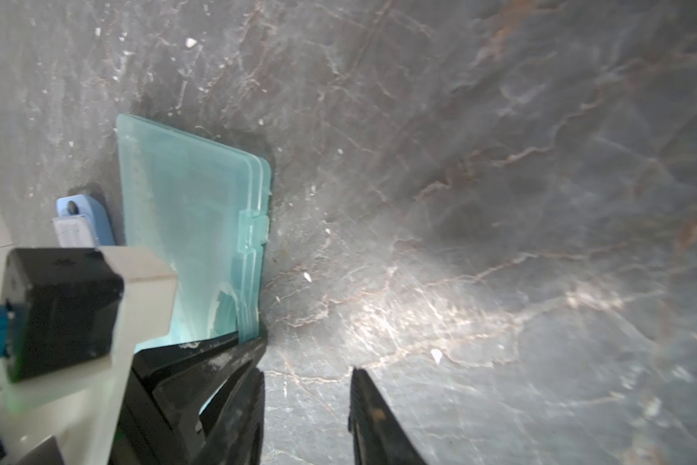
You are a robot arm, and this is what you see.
Input: Give the distance from the end effector fingertips to the teal translucent board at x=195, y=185. I need it in metres.
Output: 0.160
